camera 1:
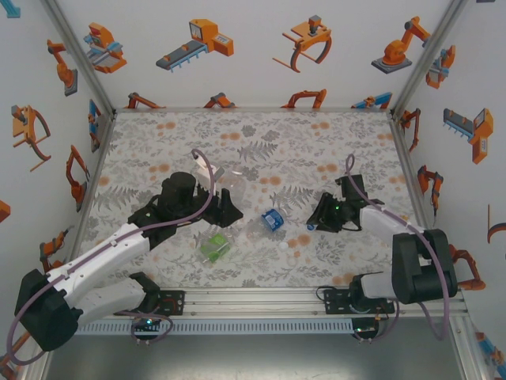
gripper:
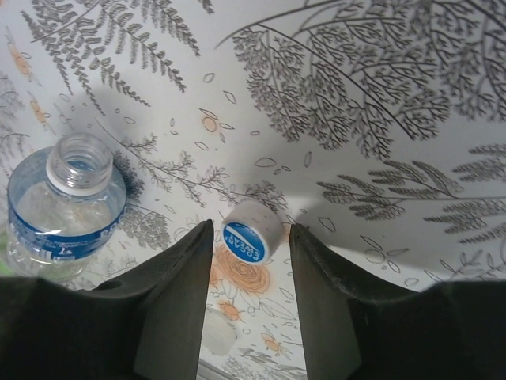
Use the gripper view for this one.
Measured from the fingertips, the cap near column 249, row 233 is 0.4 cm away.
